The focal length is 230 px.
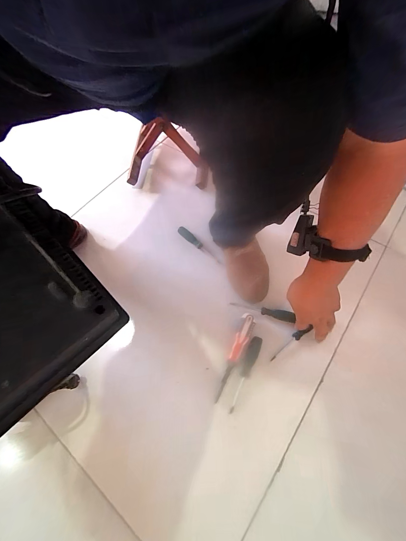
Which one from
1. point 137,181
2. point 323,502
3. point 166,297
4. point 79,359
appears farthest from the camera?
point 137,181

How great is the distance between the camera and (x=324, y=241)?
1.121ft

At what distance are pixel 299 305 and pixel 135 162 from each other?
2.128 feet

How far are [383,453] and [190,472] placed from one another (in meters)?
0.37

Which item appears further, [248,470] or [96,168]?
[96,168]

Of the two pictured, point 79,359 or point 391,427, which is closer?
point 79,359

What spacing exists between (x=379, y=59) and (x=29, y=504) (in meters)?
0.74

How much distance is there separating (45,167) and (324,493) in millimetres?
931

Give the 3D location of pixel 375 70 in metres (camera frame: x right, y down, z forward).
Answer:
(0.127, -0.148, 0.169)

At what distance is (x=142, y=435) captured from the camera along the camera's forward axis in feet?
1.47

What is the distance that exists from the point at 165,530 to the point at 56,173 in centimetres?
80.7

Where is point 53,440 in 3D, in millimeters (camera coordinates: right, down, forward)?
(-295, 335, 452)

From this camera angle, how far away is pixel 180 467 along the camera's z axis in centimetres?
42.1

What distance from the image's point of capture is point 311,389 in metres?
0.46

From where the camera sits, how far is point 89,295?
252mm

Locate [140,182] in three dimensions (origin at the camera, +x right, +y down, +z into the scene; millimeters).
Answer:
(-203, -286, 741)

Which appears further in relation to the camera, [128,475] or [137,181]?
[137,181]

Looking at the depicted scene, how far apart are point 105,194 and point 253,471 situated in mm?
780

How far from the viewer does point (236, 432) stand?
429 millimetres

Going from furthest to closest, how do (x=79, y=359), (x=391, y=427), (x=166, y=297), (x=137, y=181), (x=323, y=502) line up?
(x=137, y=181), (x=166, y=297), (x=391, y=427), (x=323, y=502), (x=79, y=359)

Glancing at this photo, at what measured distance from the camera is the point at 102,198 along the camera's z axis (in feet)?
2.33

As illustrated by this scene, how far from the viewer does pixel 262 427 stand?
436mm

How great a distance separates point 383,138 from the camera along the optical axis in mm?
235
